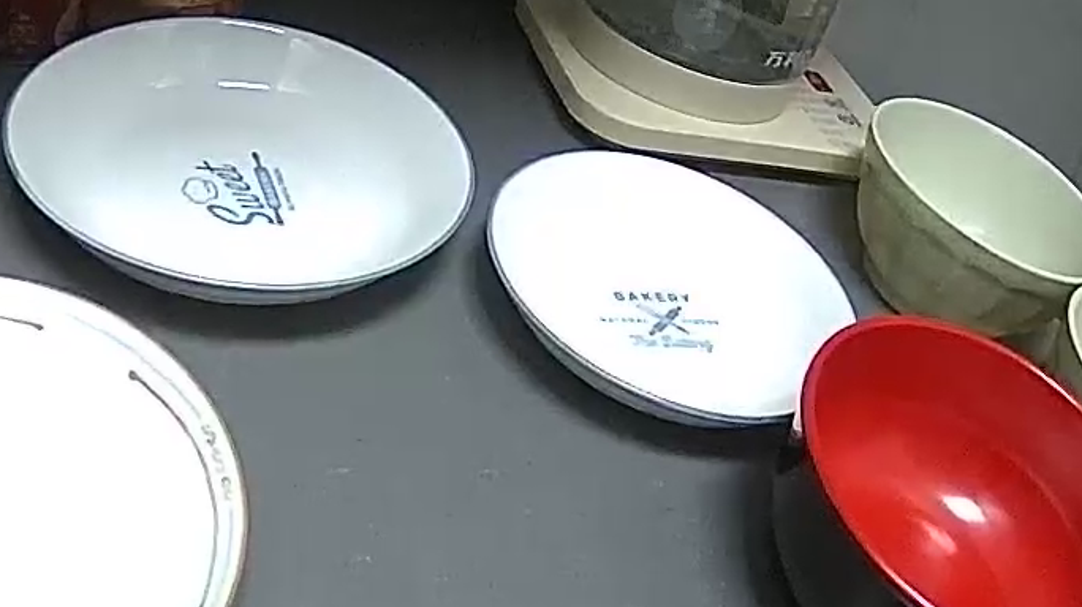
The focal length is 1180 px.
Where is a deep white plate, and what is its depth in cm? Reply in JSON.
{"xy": [239, 158], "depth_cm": 53.8}
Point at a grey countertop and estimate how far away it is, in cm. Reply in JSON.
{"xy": [476, 577], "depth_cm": 40.9}
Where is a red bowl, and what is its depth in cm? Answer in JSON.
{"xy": [983, 538], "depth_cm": 43.6}
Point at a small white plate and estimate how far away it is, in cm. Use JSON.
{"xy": [674, 285], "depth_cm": 53.6}
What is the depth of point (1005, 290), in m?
0.515
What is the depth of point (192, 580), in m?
0.352
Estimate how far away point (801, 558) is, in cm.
37.9
